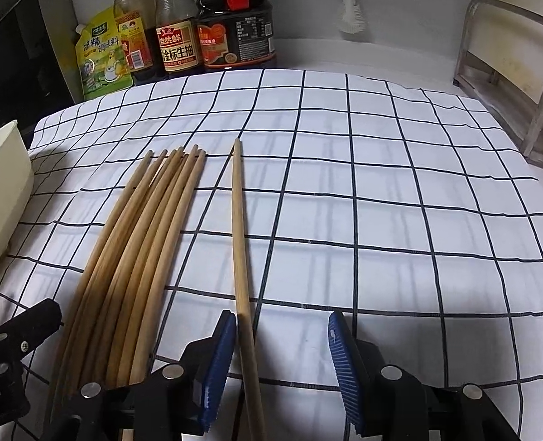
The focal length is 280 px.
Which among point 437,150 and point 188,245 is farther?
point 437,150

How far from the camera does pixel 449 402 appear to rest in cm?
5.7

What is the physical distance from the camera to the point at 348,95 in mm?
261

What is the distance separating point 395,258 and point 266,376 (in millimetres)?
93

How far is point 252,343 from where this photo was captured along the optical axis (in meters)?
0.118

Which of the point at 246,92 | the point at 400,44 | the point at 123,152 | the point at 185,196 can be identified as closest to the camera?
the point at 185,196

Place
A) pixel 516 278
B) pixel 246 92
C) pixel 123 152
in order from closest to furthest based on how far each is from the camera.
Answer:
pixel 516 278 → pixel 123 152 → pixel 246 92

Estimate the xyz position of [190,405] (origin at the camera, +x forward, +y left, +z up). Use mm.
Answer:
(62, 23, -50)

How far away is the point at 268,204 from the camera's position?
17.7 centimetres

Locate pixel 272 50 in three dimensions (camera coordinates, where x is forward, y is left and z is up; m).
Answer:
(0.330, 0.001, 0.234)

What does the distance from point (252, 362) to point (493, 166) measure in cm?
23.9

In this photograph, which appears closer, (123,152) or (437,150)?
(437,150)

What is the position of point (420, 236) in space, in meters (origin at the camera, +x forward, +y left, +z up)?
(0.151, -0.089, -0.007)

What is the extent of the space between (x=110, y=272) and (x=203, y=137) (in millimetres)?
145

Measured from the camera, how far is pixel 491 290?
0.392 feet

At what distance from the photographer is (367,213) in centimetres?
16.6

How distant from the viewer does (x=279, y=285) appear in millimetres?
138

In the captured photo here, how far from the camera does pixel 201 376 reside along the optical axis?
0.071 m

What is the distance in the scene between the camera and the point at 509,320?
10.5 cm

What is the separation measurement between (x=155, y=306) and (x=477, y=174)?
0.813ft

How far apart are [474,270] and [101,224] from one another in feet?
0.830

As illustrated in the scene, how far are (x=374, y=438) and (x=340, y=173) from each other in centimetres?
16.5

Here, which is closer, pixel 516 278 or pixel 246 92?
pixel 516 278
